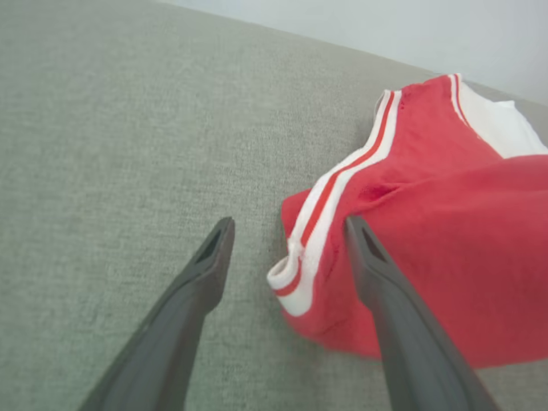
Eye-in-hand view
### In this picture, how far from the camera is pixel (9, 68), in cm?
18.1 cm

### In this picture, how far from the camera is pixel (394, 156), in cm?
16.8 cm

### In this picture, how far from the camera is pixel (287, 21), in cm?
46.9 cm

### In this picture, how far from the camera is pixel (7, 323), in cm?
10.6 cm

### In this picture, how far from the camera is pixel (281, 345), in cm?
11.9 cm

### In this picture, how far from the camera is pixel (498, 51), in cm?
49.1 cm

